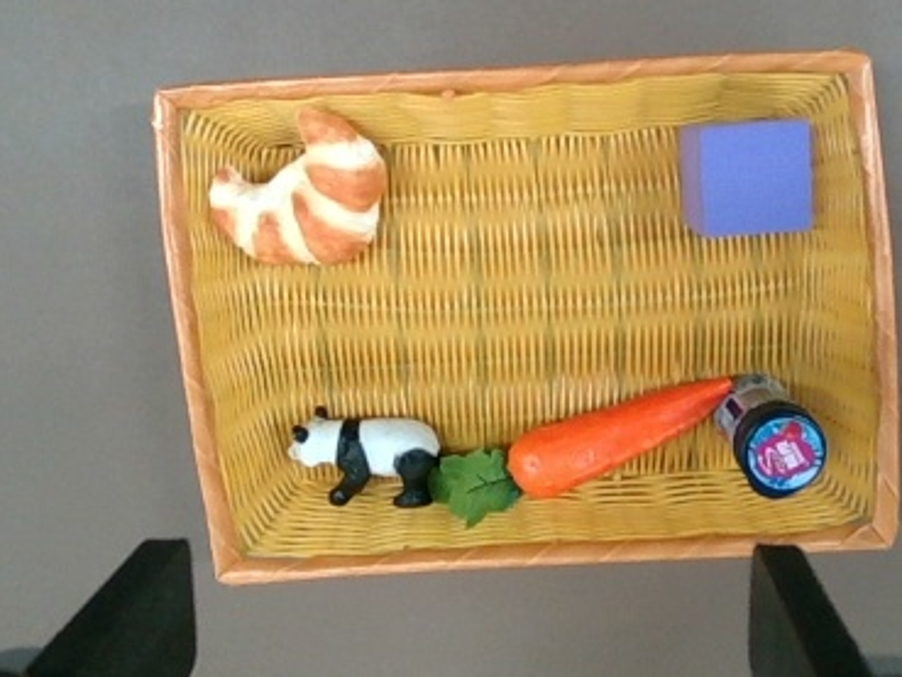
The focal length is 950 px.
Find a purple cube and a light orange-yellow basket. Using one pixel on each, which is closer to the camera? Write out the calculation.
Purple cube: at (744, 169), depth ≈ 52.1 cm
Light orange-yellow basket: at (536, 287), depth ≈ 58.8 cm
Depths: 52.1 < 58.8
Closer: purple cube
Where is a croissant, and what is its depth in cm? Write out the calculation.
Location: (314, 213)
Opposite edges: (240, 248), (376, 148)
Size in pixels = √((376 − 240)² + (248 − 148)²) = 169 px
Physical size ≈ 9.8 cm
Distance from the camera = focal length × physical size ÷ size in pixels = 950 × 9.8 ÷ 169 = 55.1 cm
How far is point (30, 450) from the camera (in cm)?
60.1
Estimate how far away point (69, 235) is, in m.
0.588
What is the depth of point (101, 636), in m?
0.119
